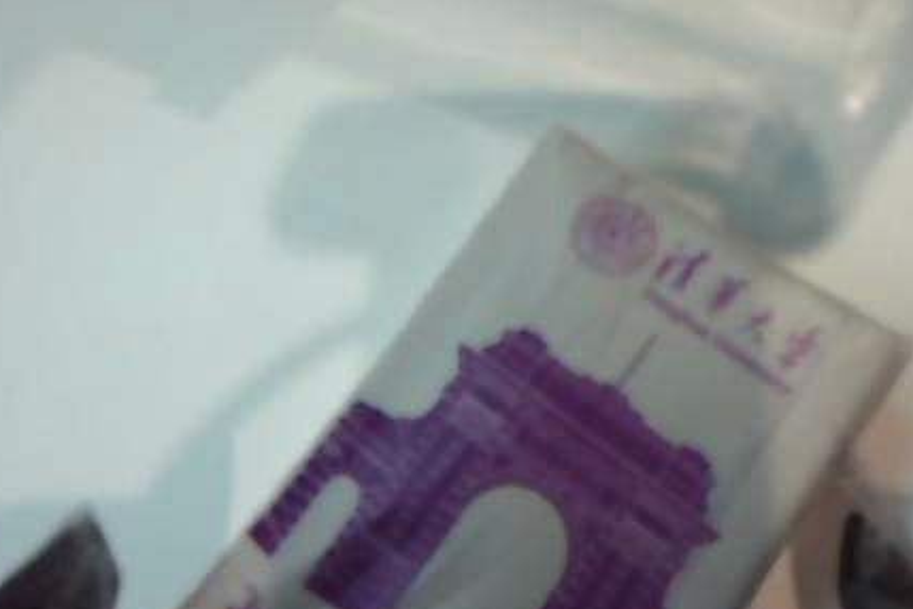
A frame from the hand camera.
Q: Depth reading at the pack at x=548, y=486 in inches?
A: 4.0
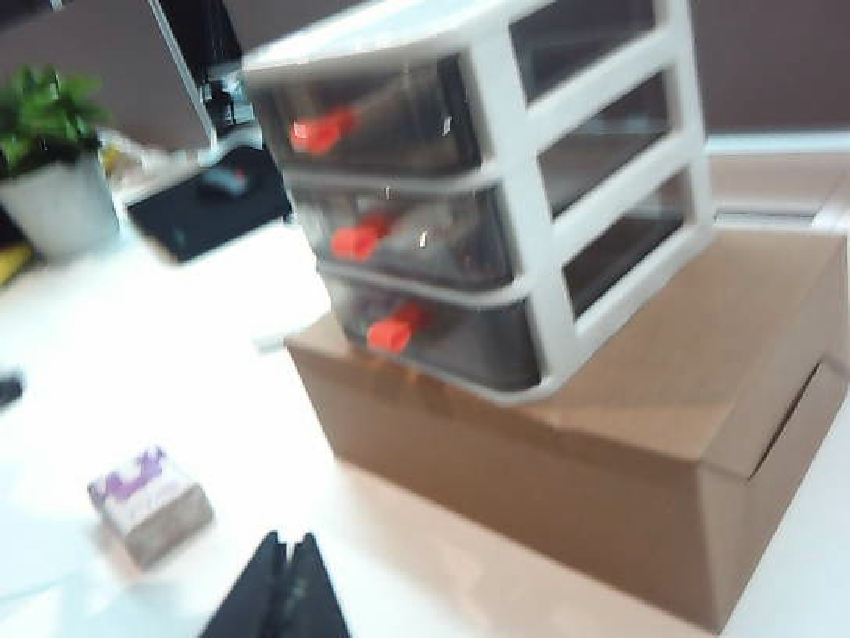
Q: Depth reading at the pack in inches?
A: 16.4
